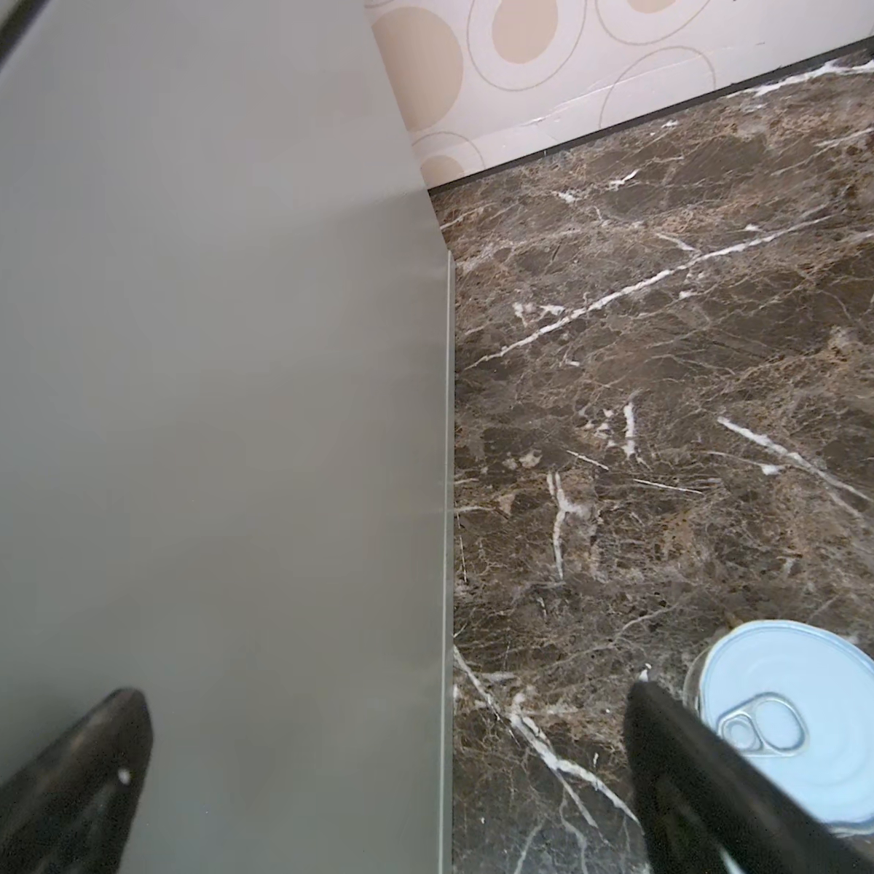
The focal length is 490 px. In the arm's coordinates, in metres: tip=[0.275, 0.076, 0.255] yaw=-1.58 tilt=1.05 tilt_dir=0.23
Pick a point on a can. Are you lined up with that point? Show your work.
Can: pixel (786, 690)
Going straight down, the gripper lands at: (542, 733)
Offset right in the image ≈ 0.114 m
Offset up in the image ≈ 0.013 m
Image right, in the arm's axes = (cos(yaw), sin(yaw)) = (cos(-1.58), sin(-1.58)) = (-0.009, -1.000)
Image up, in the arm's axes = (-sin(yaw), cos(yaw)) = (1.000, -0.009)
Move = offset right × image right + offset up × image up = 0.114 × (-0.009, -1.000) + 0.013 × (1.000, -0.009) = (0.012, -0.114) m
New position = tip + move = (0.275, 0.076) + (0.012, -0.114) = (0.287, -0.038) m
Distance to move = √(0.012² + (-0.114)²) = 0.115 m
Lined up (within 0.02 m)? 0.115 ≥ 0.02, so no
